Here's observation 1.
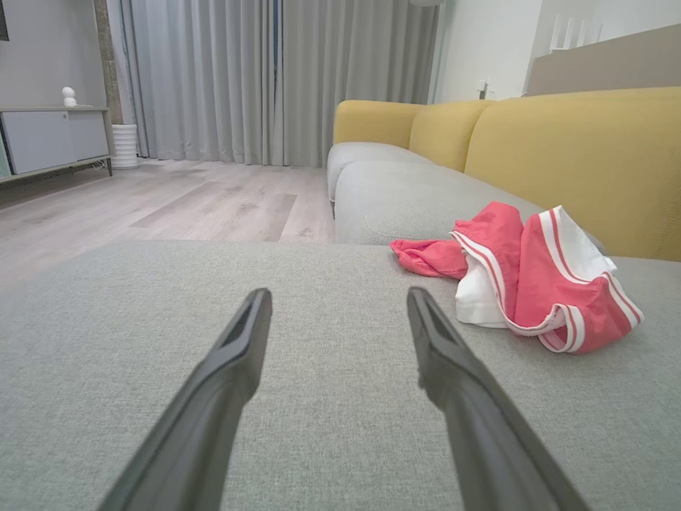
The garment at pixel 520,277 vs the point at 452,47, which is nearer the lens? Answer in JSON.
{"answer": "garment at pixel 520,277"}
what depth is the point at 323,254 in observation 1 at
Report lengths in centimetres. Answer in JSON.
{"answer_cm": 45.5}
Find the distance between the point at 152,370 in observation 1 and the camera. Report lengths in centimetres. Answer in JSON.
{"answer_cm": 23.9}
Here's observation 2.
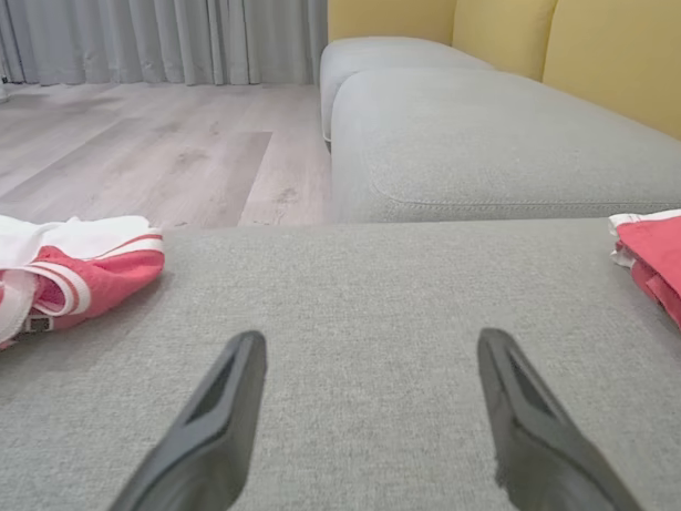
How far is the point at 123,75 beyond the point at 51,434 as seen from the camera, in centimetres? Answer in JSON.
{"answer_cm": 343.4}
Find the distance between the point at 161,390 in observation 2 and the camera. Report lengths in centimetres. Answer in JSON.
{"answer_cm": 24.9}
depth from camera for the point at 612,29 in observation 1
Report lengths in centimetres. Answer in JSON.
{"answer_cm": 156.5}
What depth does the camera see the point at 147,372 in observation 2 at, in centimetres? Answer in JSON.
{"answer_cm": 26.1}
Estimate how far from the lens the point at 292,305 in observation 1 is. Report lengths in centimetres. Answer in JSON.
{"answer_cm": 32.2}
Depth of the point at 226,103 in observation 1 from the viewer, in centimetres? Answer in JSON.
{"answer_cm": 357.4}
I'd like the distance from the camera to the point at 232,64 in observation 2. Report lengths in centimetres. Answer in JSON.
{"answer_cm": 364.9}
